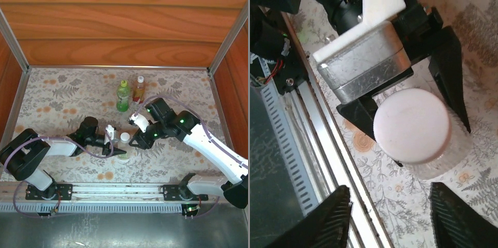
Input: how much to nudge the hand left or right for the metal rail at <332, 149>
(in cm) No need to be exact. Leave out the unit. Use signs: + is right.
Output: -10
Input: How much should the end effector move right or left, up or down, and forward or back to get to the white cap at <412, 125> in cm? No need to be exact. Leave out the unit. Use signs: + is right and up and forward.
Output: [1, 3, 2]
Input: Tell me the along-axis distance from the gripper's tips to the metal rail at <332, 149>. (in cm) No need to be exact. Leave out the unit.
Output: 22
